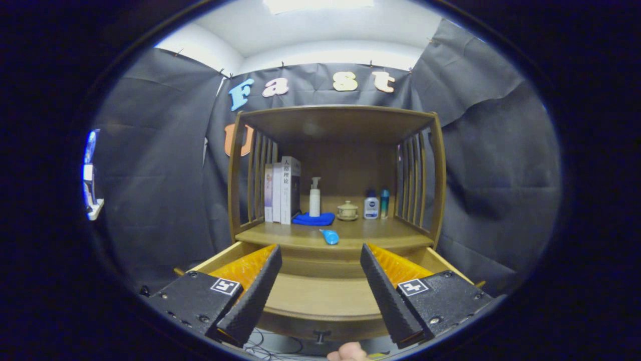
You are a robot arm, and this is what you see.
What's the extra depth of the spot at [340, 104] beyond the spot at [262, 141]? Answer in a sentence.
The depth of the spot at [340, 104] exceeds that of the spot at [262, 141] by 544 millimetres.
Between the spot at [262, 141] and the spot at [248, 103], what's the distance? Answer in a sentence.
The estimated distance from the spot at [248, 103] to the spot at [262, 141] is 867 millimetres.
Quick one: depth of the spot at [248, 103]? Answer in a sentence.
The camera's distance to the spot at [248, 103] comes out to 1045 millimetres.
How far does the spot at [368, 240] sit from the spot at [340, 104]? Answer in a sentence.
In the real scene, the spot at [340, 104] and the spot at [368, 240] are separated by 1091 millimetres, point to point.
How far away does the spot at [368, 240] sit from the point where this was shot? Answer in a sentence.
The spot at [368, 240] is at a depth of 389 millimetres.
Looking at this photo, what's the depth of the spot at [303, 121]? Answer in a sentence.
The depth of the spot at [303, 121] is 451 millimetres.
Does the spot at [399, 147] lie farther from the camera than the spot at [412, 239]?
yep
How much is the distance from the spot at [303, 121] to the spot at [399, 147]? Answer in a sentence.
Measured point to point, the spot at [303, 121] and the spot at [399, 147] are 423 millimetres apart.
